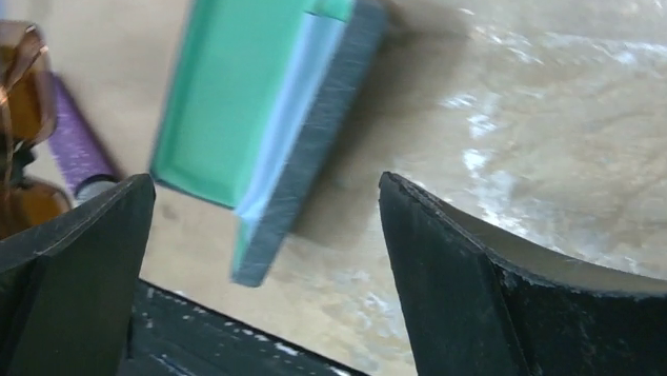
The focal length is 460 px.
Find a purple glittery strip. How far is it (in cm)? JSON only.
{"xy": [83, 162], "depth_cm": 42.7}
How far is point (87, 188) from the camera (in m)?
0.410
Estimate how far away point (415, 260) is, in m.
0.112
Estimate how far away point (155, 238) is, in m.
0.406
